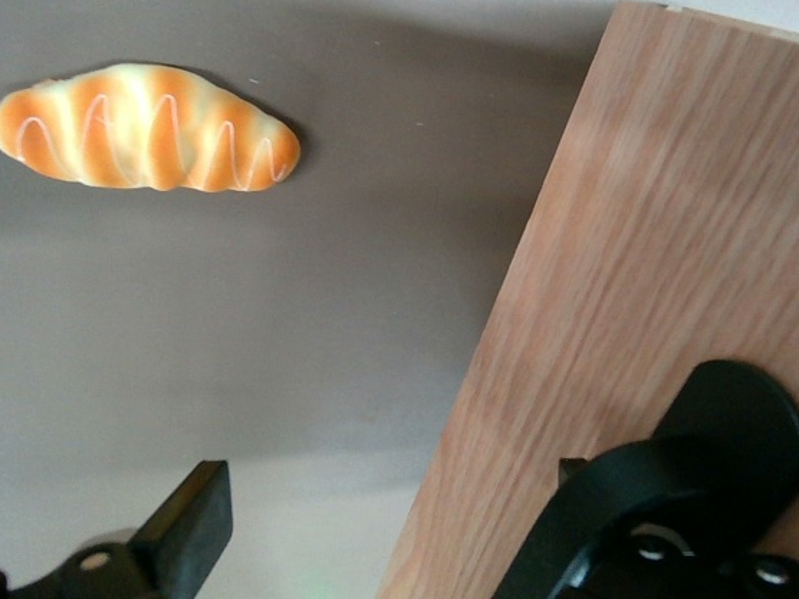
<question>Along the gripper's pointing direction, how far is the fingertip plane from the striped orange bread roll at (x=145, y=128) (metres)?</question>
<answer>Estimated 0.115 metres.</answer>
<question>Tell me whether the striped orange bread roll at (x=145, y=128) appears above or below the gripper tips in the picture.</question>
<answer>In the picture, the striped orange bread roll at (x=145, y=128) is above the gripper tips.</answer>
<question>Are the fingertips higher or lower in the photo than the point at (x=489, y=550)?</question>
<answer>In the photo, the fingertips appear higher than the point at (x=489, y=550).</answer>
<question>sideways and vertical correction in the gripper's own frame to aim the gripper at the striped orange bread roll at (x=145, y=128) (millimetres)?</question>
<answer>Move the gripper 122 millimetres to the left and 98 millimetres up.</answer>
